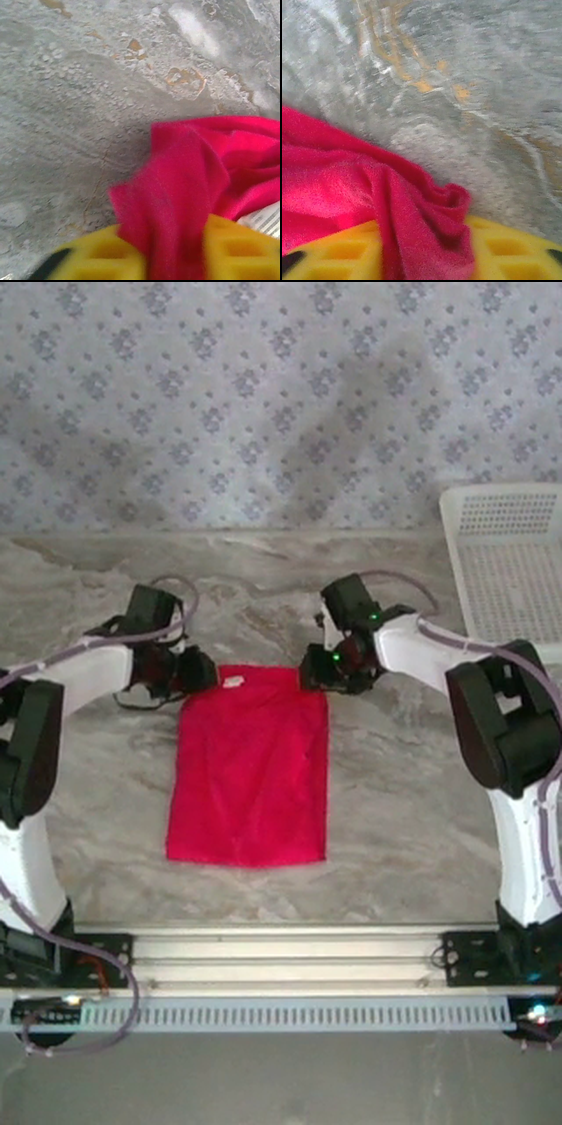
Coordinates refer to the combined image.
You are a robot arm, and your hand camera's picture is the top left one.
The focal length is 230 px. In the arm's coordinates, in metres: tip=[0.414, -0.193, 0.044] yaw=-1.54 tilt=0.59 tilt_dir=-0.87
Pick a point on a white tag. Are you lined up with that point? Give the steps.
White tag: at (271, 220)
Spot straight below the gripper: (153, 205)
Offset right in the picture: about 0.045 m
Offset up in the picture: about -0.003 m
Picture right, in the arm's axes = (cos(yaw), sin(yaw)) = (cos(-1.54), sin(-1.54)) = (0.031, -1.000)
Picture up, in the arm's axes = (-sin(yaw), cos(yaw)) = (1.000, 0.031)
Move = offset right * picture right + offset up * picture up = 0.045 * (0.031, -1.000) + (-0.003) * (1.000, 0.031) = (-0.002, -0.045) m
Goal = tip + move = (0.414, -0.193) + (-0.002, -0.045) = (0.412, -0.238) m
Length of the move = sqrt((-0.002)^2 + (-0.045)^2) = 0.045 m
Lined up (within 0.02 m)? 0.045 >= 0.02, so no
